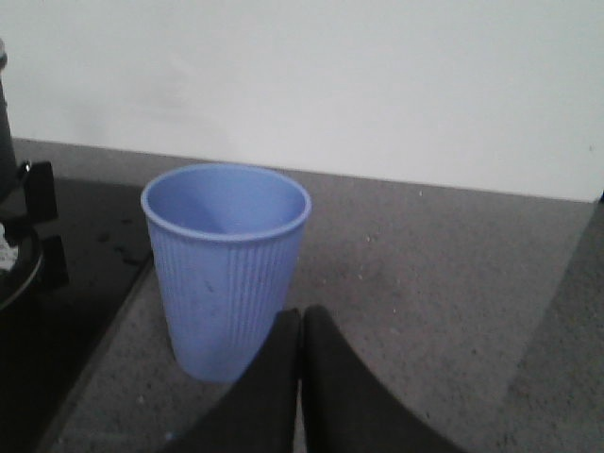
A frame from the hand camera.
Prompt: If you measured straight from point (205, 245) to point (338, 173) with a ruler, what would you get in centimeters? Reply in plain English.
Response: As the crow flies, point (205, 245) to point (338, 173) is 37.6cm.

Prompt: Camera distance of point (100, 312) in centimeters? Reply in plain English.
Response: The distance between the camera and point (100, 312) comes out to 29.0cm.

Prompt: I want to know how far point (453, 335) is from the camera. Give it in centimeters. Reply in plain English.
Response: From the viewpoint of this photo, point (453, 335) is 31.8cm away.

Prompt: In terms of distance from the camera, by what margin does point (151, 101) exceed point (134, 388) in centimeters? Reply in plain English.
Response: The distance from the camera to point (151, 101) exceeds that to point (134, 388) by 25.9cm.

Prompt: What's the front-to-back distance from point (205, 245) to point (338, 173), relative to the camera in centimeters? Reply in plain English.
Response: Relative to point (205, 245), point (338, 173) is further back by 36.1cm.

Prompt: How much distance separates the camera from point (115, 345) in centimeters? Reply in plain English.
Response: The picture puts point (115, 345) at a depth of 27.6cm.

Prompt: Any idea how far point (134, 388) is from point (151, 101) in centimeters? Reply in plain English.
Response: A string stretched from point (134, 388) to point (151, 101) would measure 34.7cm.

